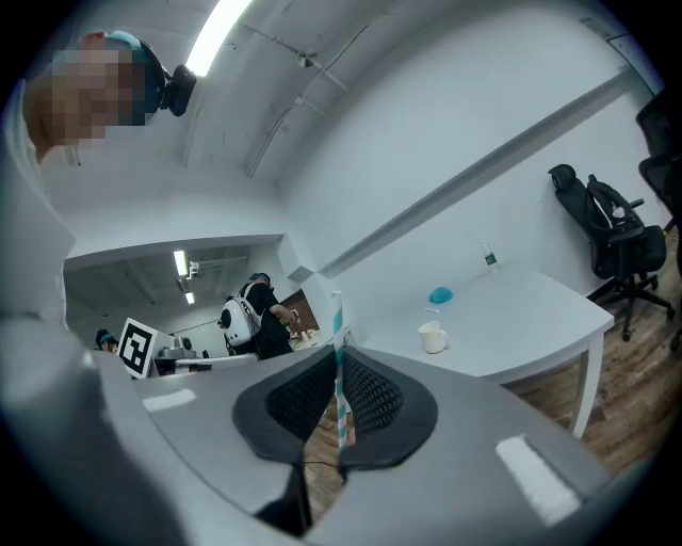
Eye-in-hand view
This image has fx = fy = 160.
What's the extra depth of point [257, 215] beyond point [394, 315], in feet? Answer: approx. 2.0 feet
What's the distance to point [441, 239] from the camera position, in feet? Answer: approx. 4.0 feet
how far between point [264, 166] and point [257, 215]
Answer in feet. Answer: approx. 2.5 feet
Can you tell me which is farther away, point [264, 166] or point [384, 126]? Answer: point [264, 166]
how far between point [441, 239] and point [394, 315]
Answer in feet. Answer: approx. 2.5 feet
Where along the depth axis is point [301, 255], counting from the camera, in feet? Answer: approx. 6.5 feet
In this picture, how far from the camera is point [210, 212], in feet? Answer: approx. 4.7 feet
